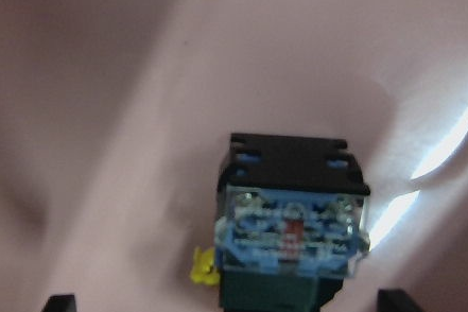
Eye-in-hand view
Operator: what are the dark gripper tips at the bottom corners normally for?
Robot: They're for gripping and holding objects.
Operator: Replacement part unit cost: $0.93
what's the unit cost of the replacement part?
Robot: The replacement part costs $0.93 per unit.
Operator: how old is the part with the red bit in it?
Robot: can't tell from the photo
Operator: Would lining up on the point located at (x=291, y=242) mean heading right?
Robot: Yep.
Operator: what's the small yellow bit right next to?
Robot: the black part with the clear bluish section
